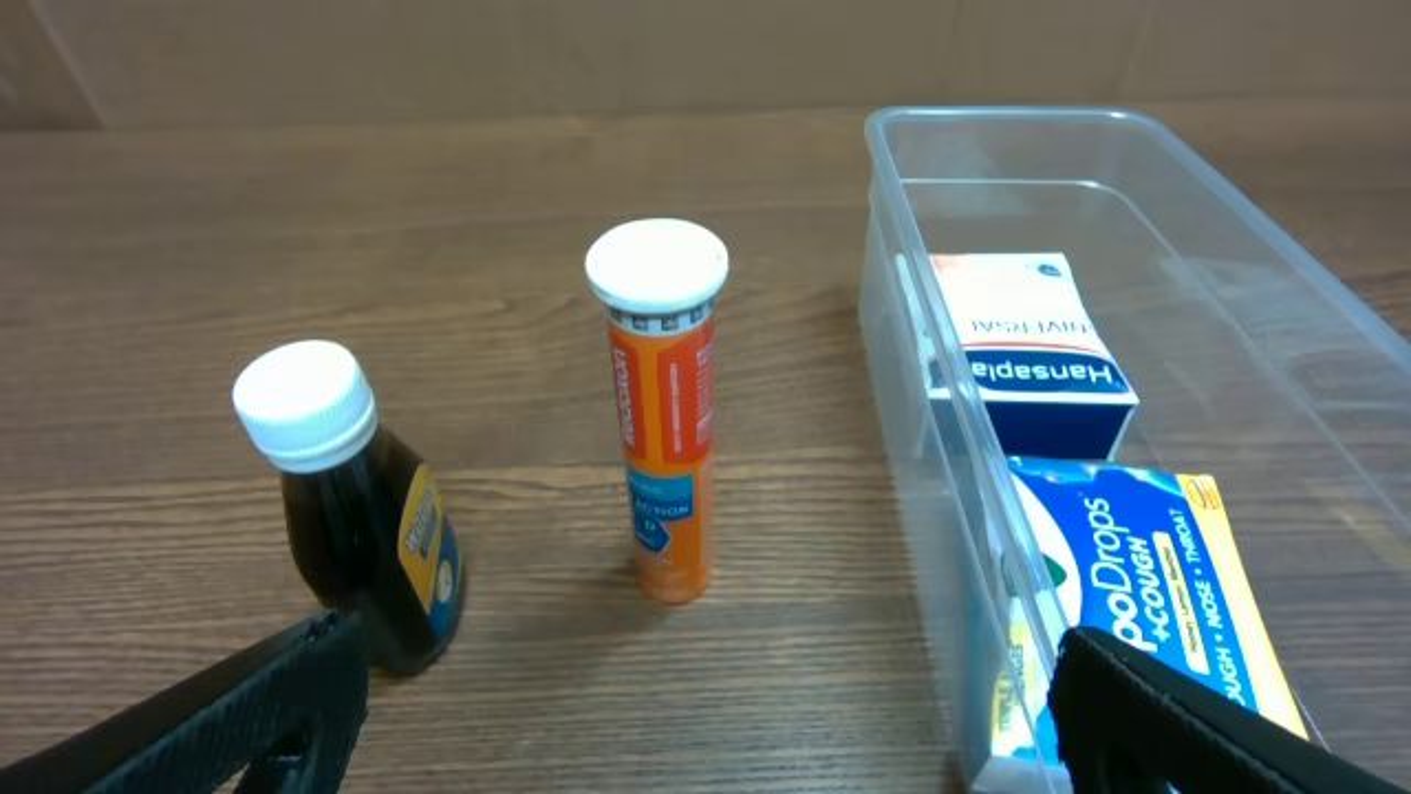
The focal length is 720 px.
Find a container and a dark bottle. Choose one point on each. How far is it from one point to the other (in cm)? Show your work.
Container: at (1266, 365), depth: about 25.8 cm
Dark bottle: at (375, 543), depth: about 19.6 cm
Difference across the image: about 29.9 cm
Depth difference = 25.8 - 19.6 = 6.2 cm
Total distance = sqrt(difference across the image^2 + depth difference^2) = sqrt(29.9^2 + 6.2^2) = 30.5 cm
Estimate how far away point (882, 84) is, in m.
0.570
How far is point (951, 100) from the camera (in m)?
0.582
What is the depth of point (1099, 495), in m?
0.242
